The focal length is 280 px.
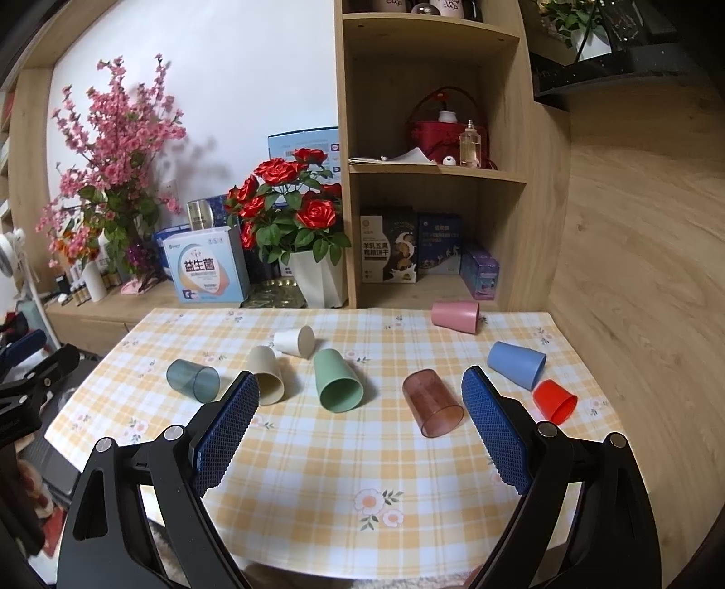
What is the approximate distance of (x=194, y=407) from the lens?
0.433m

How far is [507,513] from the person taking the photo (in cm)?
24.8

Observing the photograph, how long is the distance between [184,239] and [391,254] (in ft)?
2.199

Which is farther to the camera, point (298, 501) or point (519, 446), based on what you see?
point (298, 501)

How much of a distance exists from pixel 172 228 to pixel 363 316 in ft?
3.091

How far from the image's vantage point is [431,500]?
288 millimetres

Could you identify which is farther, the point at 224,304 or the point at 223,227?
the point at 224,304

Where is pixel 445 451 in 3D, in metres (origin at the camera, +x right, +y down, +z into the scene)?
(0.129, 0.223, 0.357)

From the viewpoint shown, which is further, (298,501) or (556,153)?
(556,153)

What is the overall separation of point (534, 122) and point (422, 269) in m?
0.614

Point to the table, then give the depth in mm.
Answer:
(317, 476), 331 mm

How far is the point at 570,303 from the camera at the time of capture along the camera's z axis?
54.9 cm

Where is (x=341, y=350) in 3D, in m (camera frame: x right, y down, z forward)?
(-0.035, 0.106, 0.584)

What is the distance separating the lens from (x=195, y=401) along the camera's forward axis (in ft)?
1.457

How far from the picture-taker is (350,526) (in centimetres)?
26.4

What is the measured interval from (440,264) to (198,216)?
86.6cm

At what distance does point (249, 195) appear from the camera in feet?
1.915

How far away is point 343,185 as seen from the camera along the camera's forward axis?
57.1 centimetres
